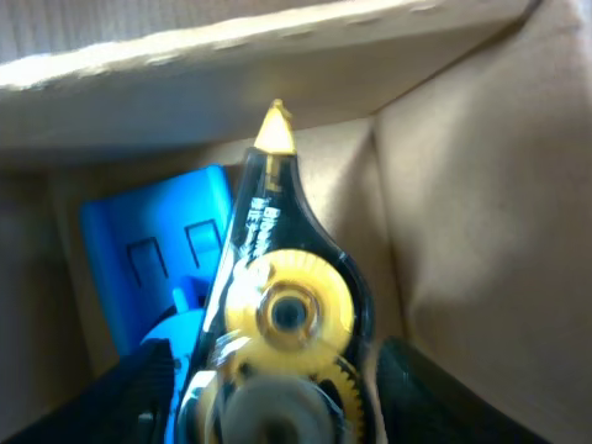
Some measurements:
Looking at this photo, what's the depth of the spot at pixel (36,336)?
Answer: From where the picture was taken, the spot at pixel (36,336) is about 12.6 cm away.
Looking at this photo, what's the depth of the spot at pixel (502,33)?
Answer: From where the picture was taken, the spot at pixel (502,33) is about 8.1 cm away.
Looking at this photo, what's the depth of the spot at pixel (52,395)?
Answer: From where the picture was taken, the spot at pixel (52,395) is about 12.9 cm away.
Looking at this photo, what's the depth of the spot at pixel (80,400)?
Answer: From where the picture was taken, the spot at pixel (80,400) is about 6.3 cm away.
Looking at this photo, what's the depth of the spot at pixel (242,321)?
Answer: From where the picture was taken, the spot at pixel (242,321) is about 8.4 cm away.
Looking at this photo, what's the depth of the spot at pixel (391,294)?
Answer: From where the picture was taken, the spot at pixel (391,294) is about 16.8 cm away.
